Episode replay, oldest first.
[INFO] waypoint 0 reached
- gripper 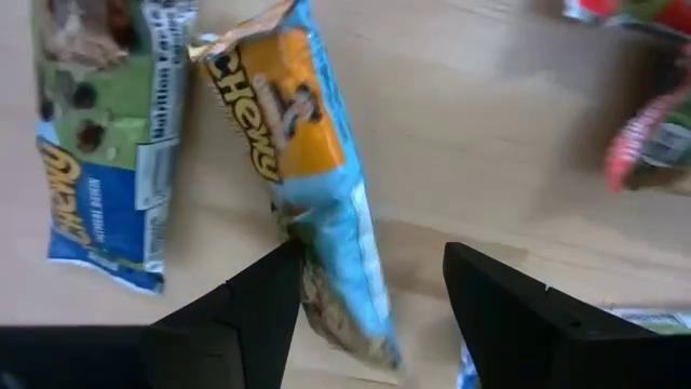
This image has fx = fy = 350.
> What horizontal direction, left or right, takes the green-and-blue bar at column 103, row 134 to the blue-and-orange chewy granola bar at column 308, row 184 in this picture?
Right.
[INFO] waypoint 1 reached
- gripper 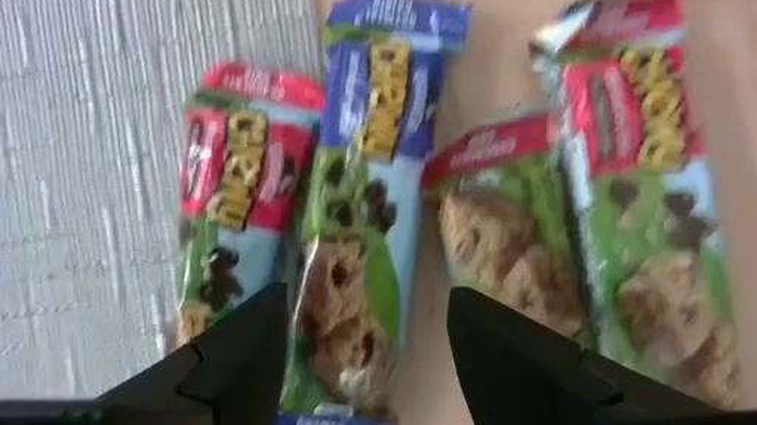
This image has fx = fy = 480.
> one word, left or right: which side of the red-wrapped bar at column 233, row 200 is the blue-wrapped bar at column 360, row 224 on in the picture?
Right.
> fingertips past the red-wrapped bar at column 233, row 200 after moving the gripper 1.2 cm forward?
No.
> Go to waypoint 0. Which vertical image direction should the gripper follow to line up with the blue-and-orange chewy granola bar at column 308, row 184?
Up.
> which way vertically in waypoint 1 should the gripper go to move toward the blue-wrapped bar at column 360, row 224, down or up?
Up.
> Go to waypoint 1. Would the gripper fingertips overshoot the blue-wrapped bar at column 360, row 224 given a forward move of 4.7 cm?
Yes.
